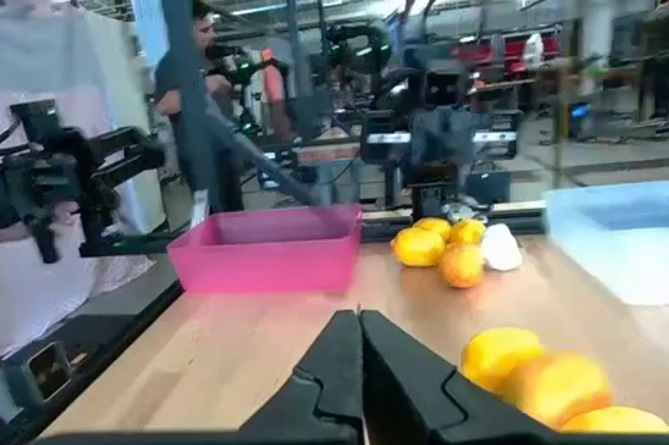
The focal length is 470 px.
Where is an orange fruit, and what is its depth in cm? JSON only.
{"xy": [557, 386], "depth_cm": 29.1}
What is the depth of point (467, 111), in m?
0.537
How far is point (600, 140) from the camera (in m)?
3.968
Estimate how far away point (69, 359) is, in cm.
47.2
